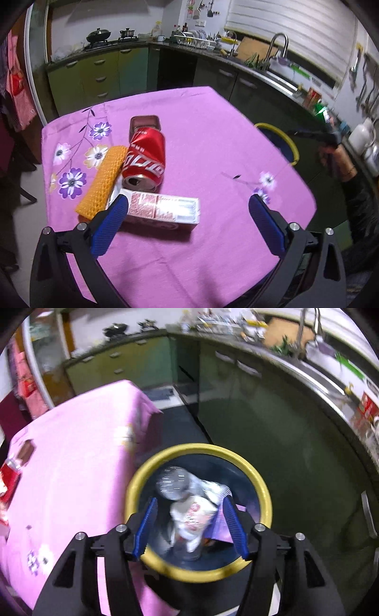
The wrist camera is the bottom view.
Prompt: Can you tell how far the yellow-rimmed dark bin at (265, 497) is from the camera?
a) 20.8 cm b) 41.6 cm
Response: a

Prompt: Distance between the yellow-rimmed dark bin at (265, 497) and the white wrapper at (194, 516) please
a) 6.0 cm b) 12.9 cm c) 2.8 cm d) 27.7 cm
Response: b

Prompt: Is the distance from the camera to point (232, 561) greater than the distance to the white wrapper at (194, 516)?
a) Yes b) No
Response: b

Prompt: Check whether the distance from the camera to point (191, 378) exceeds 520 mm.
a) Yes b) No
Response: a

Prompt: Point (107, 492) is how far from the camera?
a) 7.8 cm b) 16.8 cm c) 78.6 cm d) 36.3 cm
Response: b

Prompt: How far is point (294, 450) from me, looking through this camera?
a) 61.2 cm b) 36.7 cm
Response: b

